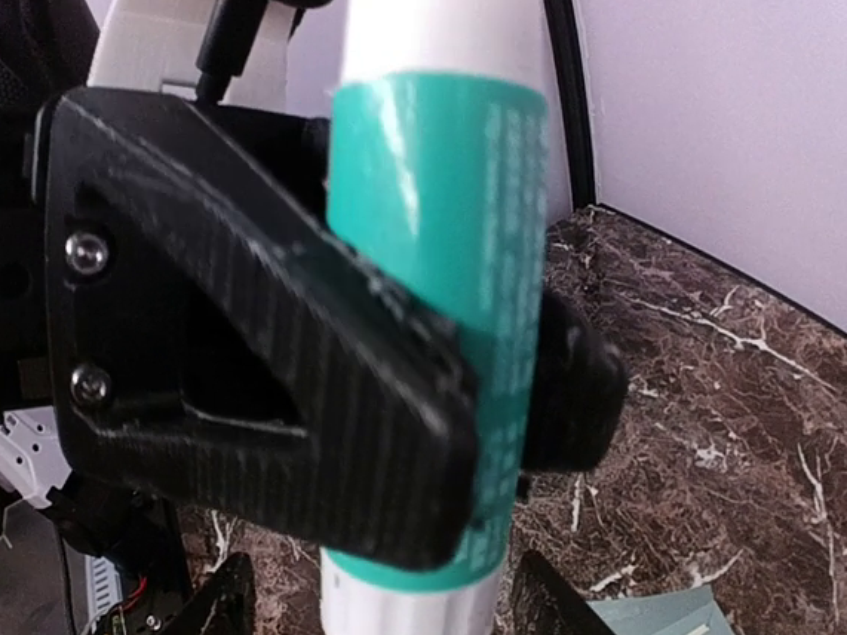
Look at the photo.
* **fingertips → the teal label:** 0.08 m
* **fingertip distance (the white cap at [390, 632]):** 0.05 m
